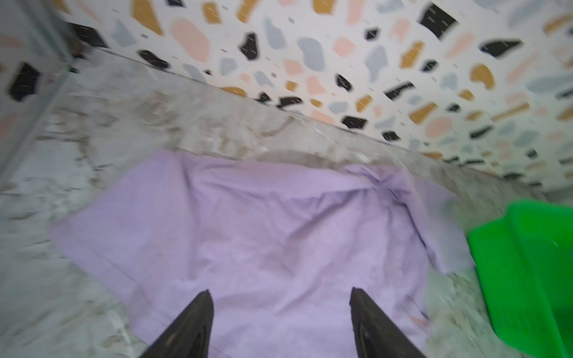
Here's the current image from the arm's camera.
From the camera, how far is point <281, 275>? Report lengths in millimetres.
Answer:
292 millimetres
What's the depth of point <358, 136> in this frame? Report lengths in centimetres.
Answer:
43.3 centimetres
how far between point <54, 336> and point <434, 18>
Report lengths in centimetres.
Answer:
56.4 centimetres
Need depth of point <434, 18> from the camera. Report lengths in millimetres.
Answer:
264 millimetres
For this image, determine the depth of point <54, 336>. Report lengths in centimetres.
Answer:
20.8 centimetres
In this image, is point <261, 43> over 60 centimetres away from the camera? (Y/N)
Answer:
N
